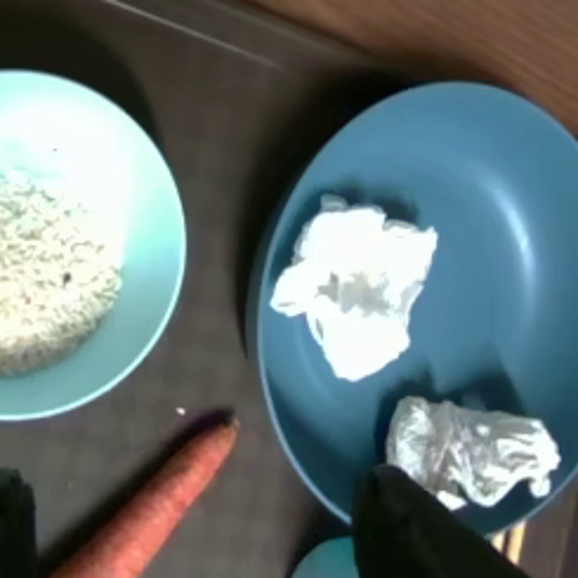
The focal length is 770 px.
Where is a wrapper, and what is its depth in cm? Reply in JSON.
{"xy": [461, 449], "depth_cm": 34.1}
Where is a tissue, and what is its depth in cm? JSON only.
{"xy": [352, 279], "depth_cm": 33.2}
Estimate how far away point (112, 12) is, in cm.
32.2
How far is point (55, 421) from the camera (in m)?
0.32
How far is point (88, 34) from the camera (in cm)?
31.9
